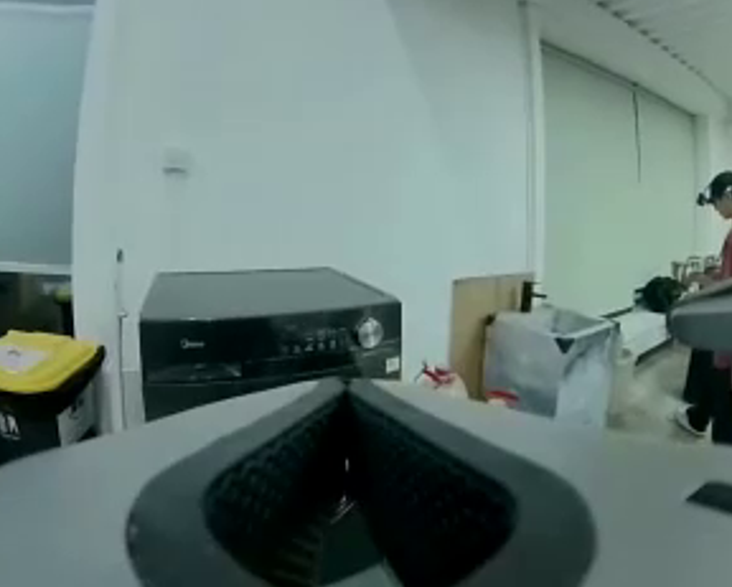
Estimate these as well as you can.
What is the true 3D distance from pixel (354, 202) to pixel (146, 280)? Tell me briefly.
Roughly 92 cm.

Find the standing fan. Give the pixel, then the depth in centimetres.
I'd need a view that shows the standing fan, and this one doesn't.

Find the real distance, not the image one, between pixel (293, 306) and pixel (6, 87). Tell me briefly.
Roughly 172 cm.

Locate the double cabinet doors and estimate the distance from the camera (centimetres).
I don't see the double cabinet doors anywhere in the frame.

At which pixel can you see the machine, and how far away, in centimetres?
(270, 318), 80 cm

